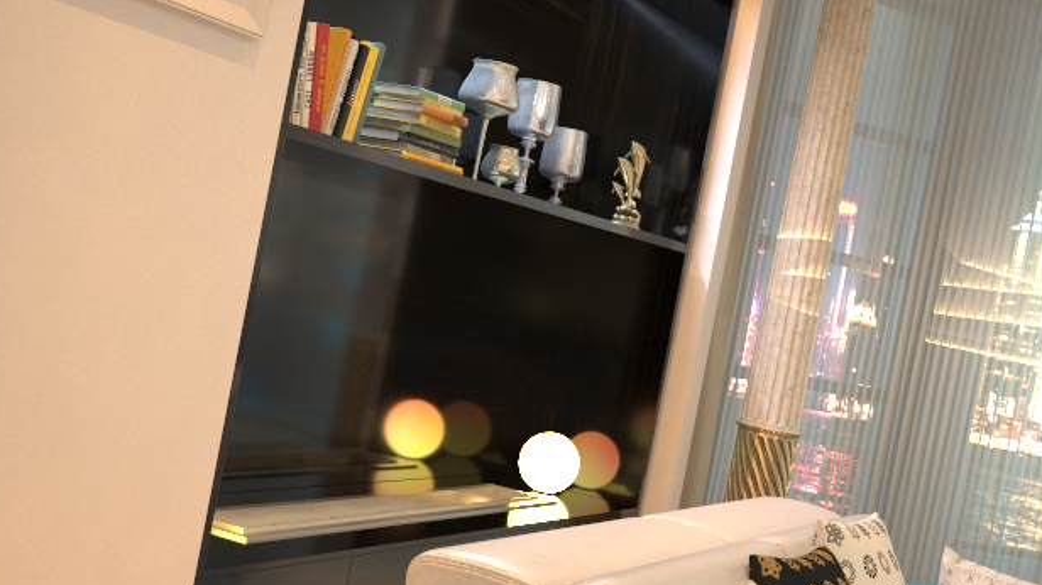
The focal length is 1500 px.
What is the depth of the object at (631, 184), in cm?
511.2
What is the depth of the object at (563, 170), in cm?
517.3
